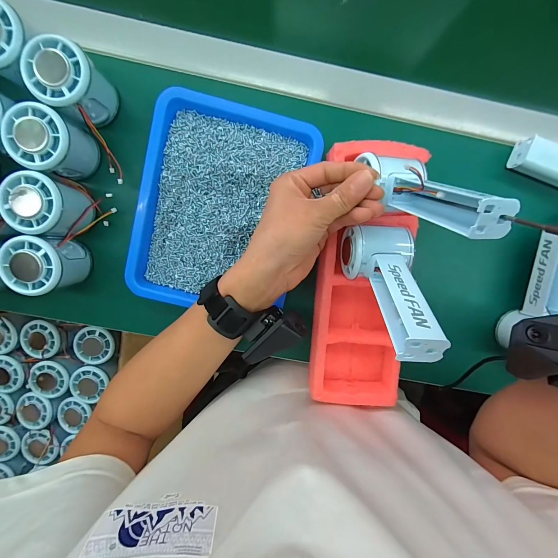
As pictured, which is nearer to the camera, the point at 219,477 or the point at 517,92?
the point at 219,477

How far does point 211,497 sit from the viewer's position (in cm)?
18.8

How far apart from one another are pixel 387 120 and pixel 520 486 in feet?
1.220

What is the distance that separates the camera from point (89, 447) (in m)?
0.253

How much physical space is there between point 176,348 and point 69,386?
274mm

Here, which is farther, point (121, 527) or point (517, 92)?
point (517, 92)

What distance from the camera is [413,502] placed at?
19.5 centimetres

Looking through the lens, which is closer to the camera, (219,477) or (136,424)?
(219,477)

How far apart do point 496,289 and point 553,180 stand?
0.131 meters

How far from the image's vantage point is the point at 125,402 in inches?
10.72

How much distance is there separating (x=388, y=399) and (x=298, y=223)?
0.732 ft

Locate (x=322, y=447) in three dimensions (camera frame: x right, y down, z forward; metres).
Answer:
(0.035, 0.134, 0.226)

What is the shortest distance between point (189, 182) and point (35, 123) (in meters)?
0.134

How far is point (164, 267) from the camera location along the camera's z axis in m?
0.322

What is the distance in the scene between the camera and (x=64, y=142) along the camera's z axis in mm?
261

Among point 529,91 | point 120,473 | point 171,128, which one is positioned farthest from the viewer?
point 529,91

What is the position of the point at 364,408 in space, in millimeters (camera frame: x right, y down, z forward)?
(96, 145, 317)

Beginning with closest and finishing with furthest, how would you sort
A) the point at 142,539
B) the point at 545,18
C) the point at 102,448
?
the point at 142,539
the point at 102,448
the point at 545,18

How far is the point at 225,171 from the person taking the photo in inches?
11.96

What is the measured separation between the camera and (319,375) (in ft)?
1.015

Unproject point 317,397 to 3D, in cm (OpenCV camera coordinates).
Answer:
(4.2, 13.0, 31.2)

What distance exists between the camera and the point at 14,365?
1.363ft

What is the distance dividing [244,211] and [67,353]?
346 mm
